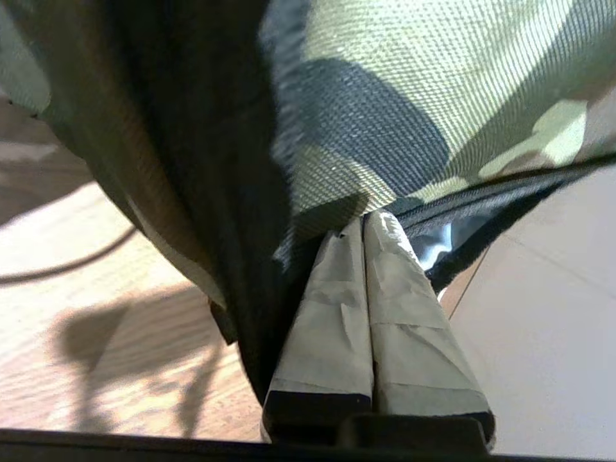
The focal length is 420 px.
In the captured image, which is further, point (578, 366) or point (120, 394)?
point (578, 366)

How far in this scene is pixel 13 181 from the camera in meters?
0.21

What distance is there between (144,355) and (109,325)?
49 mm

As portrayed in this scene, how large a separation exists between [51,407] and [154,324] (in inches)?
3.37

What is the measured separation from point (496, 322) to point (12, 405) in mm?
781

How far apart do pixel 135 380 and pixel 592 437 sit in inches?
29.13

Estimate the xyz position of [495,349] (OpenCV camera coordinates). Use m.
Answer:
(0.375, 0.237, 0.810)

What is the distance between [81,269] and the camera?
0.26 m

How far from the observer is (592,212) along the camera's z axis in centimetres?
66.4

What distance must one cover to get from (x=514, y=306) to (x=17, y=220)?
2.601ft

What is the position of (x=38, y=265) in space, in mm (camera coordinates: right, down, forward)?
(-152, 20, 238)

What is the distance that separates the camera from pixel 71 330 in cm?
27.2

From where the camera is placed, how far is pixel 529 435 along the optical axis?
75.2 centimetres

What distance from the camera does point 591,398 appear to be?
67.5cm

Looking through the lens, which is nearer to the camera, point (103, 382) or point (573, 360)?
point (103, 382)

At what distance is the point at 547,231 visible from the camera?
2.357ft

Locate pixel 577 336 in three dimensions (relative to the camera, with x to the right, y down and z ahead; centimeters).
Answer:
(46.5, 18.2, 69.3)

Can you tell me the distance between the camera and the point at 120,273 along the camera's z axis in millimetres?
276

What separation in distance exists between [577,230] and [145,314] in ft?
2.27

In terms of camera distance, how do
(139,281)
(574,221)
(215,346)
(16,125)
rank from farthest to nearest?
(574,221), (215,346), (139,281), (16,125)

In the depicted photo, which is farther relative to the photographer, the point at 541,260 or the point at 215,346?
the point at 541,260

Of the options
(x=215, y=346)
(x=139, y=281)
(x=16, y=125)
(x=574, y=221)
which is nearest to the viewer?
(x=16, y=125)

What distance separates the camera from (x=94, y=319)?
279 mm
